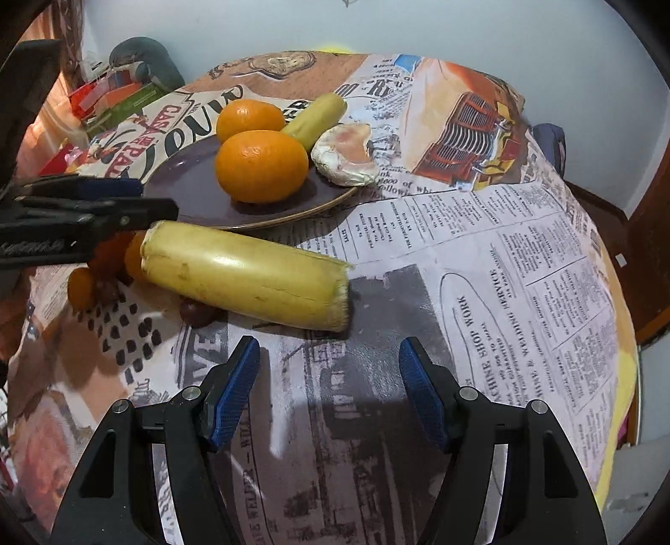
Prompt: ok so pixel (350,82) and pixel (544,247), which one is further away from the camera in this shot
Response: pixel (350,82)

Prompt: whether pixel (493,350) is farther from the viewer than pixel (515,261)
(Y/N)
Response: N

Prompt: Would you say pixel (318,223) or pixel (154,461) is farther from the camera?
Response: pixel (318,223)

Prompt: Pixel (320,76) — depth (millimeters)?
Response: ~360 mm

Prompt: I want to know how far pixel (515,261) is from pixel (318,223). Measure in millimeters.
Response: ~136 mm

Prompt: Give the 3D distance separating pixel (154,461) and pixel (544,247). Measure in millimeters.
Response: ~280 mm

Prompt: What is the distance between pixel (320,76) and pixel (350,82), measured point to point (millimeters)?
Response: ~65 mm

